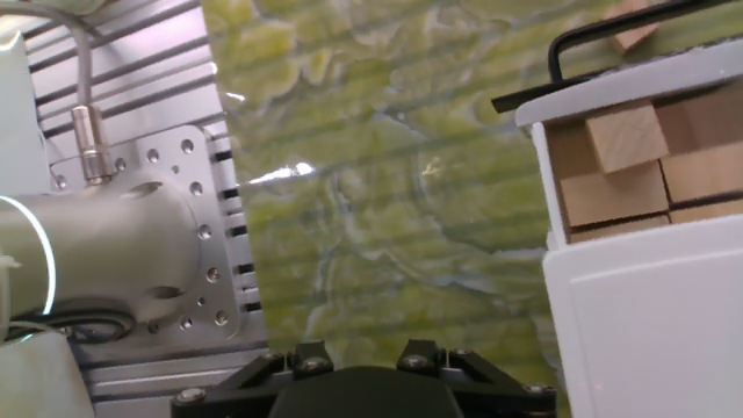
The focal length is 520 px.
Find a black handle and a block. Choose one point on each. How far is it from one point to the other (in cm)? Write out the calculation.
Black handle: at (618, 28), depth ~ 27.4 cm
Block: at (625, 131), depth ~ 25.4 cm
Offset in the image plane ~ 5.7 cm
Depth offset = 27.4 - 25.4 = 2.0 cm
Total distance = sqrt(offset in the image plane**2 + depth offset**2) = sqrt(5.7**2 + 2.0**2) = 6.0 cm
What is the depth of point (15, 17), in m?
0.624
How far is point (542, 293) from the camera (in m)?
0.449
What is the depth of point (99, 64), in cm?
58.9
